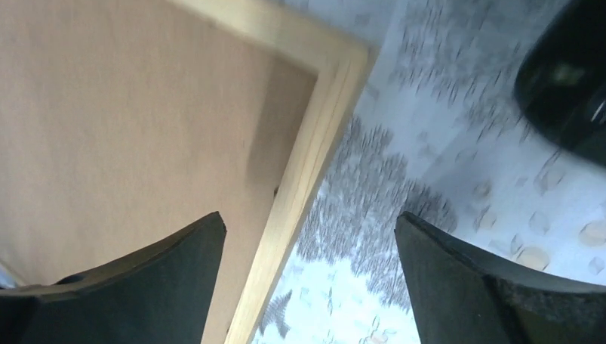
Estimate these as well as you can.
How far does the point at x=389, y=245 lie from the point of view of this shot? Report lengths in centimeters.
That's 15.9 cm.

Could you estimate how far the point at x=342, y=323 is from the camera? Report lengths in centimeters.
Somewhere near 19.5 cm.

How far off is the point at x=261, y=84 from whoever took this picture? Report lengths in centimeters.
Roughly 14.3 cm.

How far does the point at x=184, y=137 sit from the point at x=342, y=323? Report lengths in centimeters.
About 14.2 cm apart.

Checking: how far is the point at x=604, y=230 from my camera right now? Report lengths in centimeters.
I'd estimate 11.4 cm.

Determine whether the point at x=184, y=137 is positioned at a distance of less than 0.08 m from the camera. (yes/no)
no

